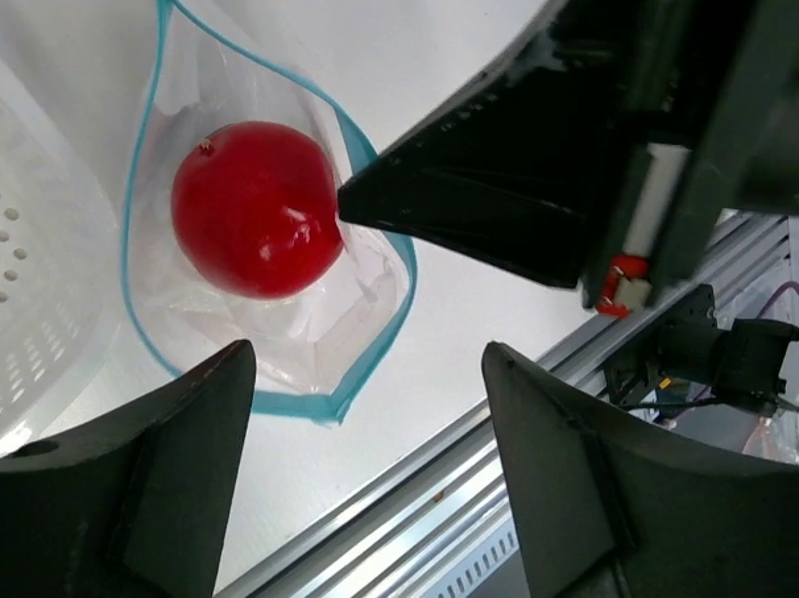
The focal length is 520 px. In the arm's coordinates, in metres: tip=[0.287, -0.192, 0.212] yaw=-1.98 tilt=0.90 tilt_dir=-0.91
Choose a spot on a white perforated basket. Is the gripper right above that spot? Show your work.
White perforated basket: pixel (36, 225)
Spot straight below the gripper: (207, 284)
Offset right in the picture ≈ -0.089 m
Offset up in the picture ≈ 0.037 m
Picture right, in the arm's axes = (cos(yaw), sin(yaw)) = (cos(-1.98), sin(-1.98)) = (-0.398, -0.917)
Picture up, in the arm's axes = (-sin(yaw), cos(yaw)) = (0.917, -0.398)
Move = offset right × picture right + offset up × picture up = -0.089 × (-0.398, -0.917) + 0.037 × (0.917, -0.398) = (0.069, 0.067) m
Target = tip + move = (0.287, -0.192) + (0.069, 0.067) = (0.356, -0.125) m
Distance to move = √(0.069² + 0.067²) = 0.096 m
Lined up (within 0.02 m)? 0.096 ≥ 0.02, so no
